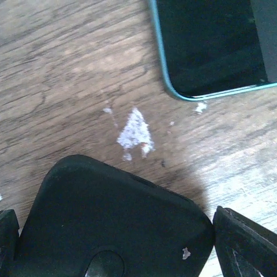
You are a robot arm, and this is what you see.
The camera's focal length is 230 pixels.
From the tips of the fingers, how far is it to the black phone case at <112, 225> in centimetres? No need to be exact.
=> 1 centimeter
